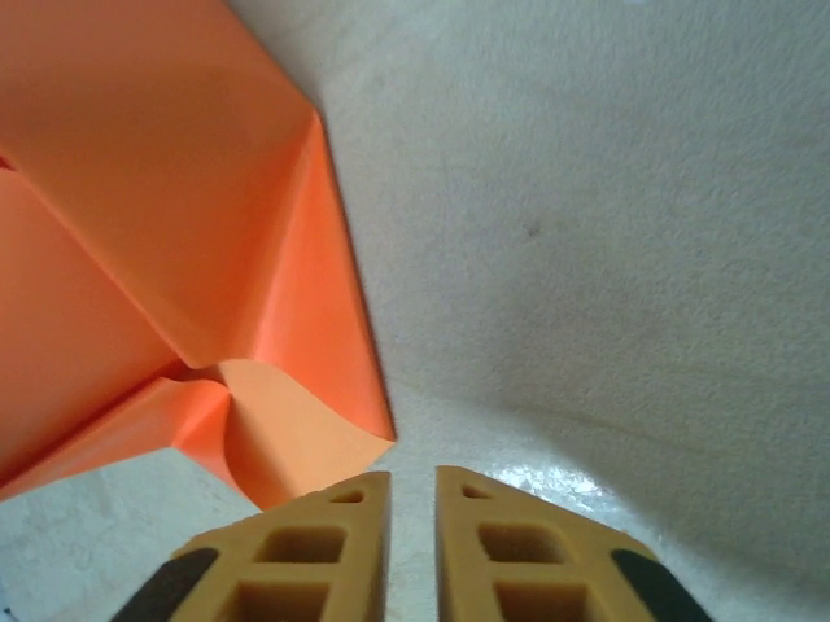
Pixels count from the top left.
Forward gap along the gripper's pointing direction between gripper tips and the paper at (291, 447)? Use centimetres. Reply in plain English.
To be level with the paper at (291, 447), the gripper must still advance 5.0 cm.
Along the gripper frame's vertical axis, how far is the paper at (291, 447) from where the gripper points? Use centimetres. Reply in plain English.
In the gripper's frame, the vertical correction needed to align with the paper at (291, 447) is 3.5 cm down.
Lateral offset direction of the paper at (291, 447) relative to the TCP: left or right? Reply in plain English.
With the gripper as reference, the paper at (291, 447) sits to the left.
